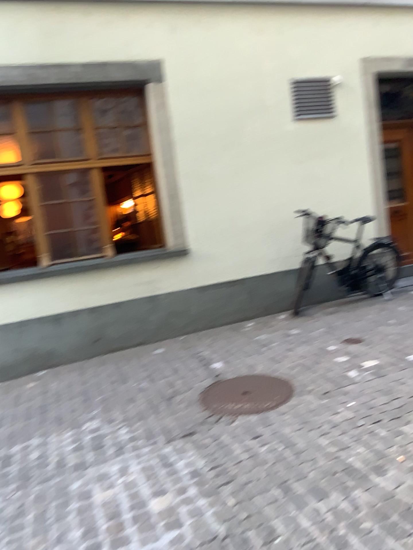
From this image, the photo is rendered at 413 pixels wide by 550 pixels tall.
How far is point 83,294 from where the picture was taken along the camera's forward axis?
4965mm

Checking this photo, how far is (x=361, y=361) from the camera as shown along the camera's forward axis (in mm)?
3748

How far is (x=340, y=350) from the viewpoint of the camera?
4082 mm

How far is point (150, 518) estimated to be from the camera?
2.14 meters

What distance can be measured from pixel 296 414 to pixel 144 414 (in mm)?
1129

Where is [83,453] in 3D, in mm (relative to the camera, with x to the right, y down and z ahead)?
(-776, 1178, 2920)

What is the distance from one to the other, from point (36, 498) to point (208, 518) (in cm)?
105

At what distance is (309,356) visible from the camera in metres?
4.05

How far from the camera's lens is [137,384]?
4000mm

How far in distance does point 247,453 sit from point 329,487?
1.87ft

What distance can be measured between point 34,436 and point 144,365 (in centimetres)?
138

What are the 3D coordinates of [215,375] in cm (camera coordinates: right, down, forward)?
(8, 92, 395)

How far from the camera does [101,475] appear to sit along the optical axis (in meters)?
2.62

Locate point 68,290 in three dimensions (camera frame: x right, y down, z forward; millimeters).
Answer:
(-1464, 226, 4902)

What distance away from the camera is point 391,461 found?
2242 mm

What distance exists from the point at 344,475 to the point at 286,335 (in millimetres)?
2590

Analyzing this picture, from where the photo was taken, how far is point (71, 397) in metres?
3.92

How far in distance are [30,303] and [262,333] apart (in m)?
2.49
